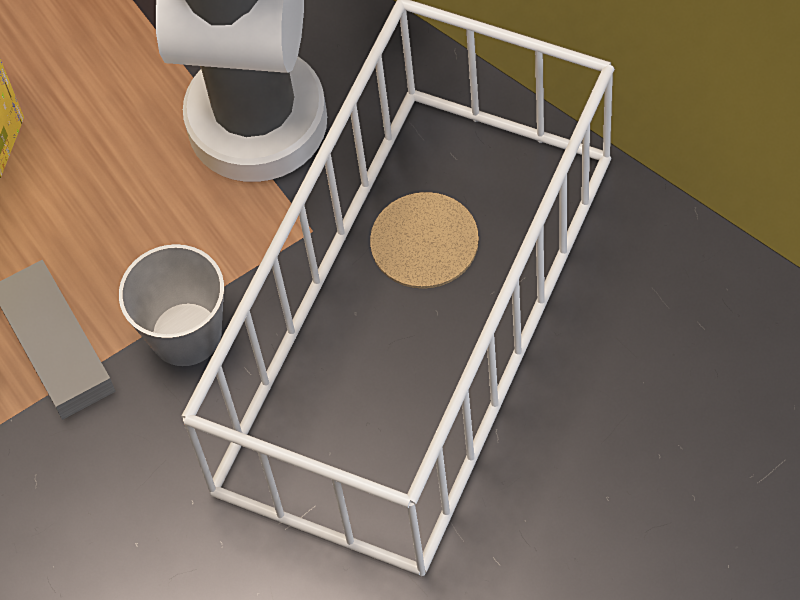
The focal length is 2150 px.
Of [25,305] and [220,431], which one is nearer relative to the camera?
[220,431]

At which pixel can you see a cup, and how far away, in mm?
(175, 302), 1782 mm

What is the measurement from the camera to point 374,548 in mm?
1664

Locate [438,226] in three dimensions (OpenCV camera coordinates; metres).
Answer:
(0.032, -0.062, 1.804)

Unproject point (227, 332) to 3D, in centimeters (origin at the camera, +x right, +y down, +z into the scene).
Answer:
(-12.9, 2.4, 161.2)

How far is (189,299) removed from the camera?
178.0cm

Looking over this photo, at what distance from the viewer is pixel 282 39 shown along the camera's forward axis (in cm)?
168.2

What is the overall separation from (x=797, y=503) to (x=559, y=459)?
0.188 m

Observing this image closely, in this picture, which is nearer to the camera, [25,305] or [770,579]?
[770,579]

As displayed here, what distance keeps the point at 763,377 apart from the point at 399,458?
0.980 feet

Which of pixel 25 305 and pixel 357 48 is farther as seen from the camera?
pixel 357 48

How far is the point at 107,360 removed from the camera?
69.68 inches

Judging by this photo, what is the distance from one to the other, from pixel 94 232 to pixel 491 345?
40.0 centimetres

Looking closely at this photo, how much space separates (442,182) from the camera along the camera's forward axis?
1.829 m

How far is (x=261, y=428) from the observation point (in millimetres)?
1731

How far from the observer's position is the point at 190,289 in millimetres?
1769

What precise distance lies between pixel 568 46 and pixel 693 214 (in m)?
1.006

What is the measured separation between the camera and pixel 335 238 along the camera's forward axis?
179.9cm
